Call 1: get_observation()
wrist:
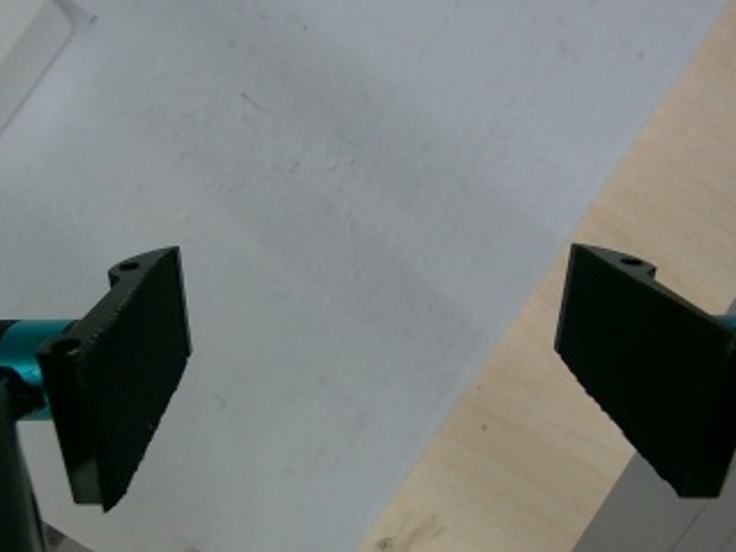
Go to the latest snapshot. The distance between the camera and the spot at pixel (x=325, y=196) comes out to 26.8 cm.
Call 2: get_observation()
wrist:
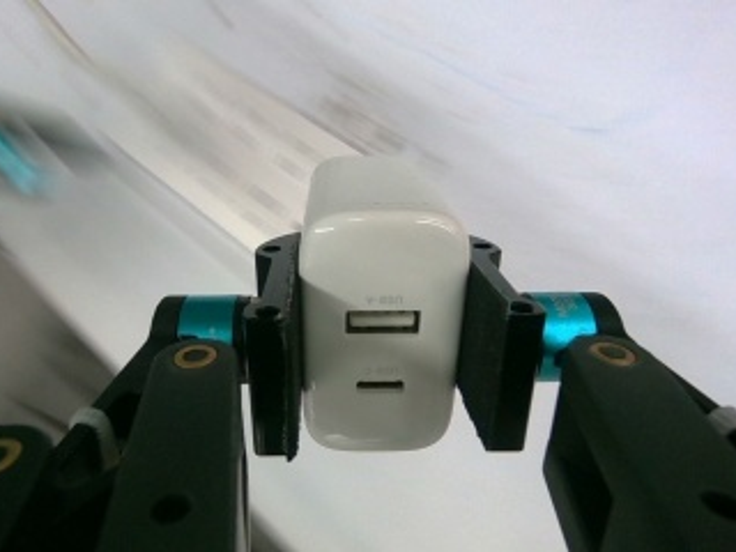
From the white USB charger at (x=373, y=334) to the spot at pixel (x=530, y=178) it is 23.9 cm.
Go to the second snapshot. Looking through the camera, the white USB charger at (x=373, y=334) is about 9.9 cm away.
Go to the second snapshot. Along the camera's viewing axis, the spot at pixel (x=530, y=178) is 30.7 cm out.
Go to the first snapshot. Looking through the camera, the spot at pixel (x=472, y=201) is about 28.2 cm away.
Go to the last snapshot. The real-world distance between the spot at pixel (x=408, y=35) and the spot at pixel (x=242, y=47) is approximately 12.1 cm.
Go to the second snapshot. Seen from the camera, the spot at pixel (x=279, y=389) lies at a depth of 8.4 cm.
